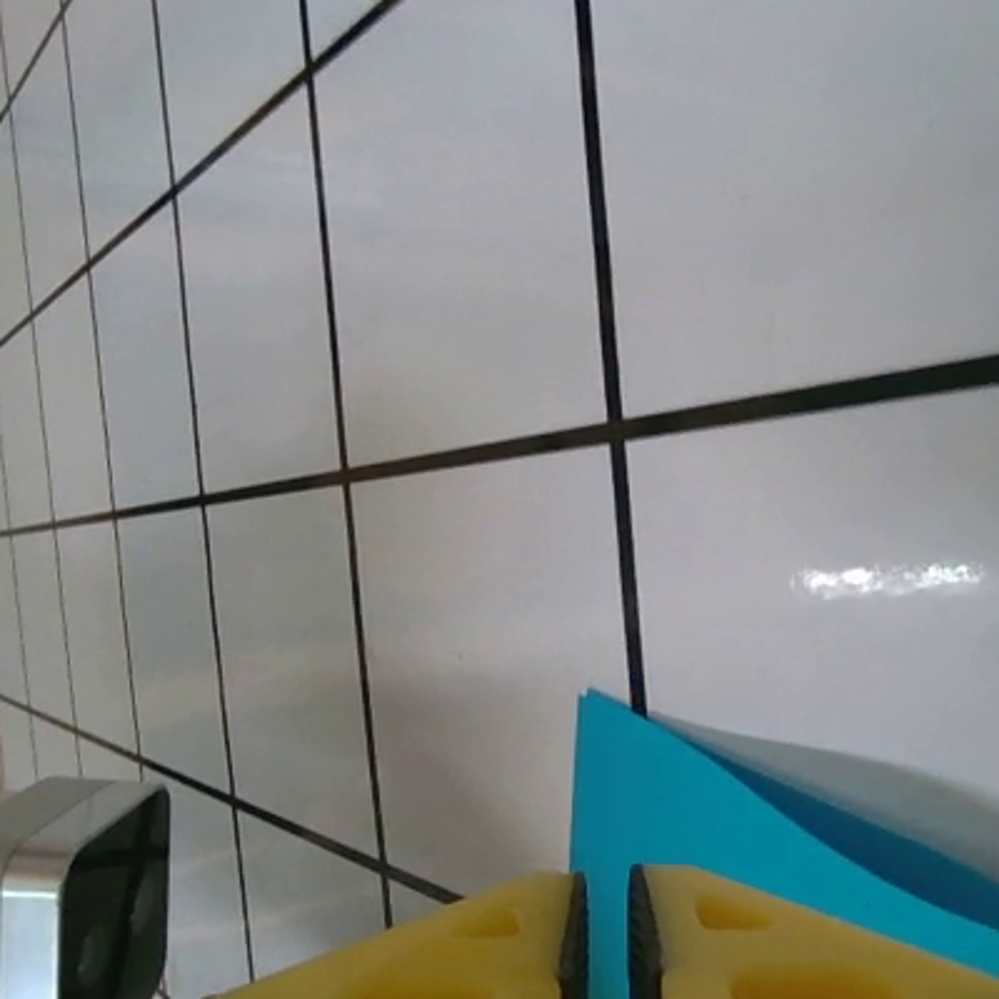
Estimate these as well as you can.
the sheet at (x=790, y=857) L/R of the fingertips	Right
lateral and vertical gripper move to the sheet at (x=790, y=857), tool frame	Right by 28 mm, down by 36 mm
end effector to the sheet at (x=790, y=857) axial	45 mm
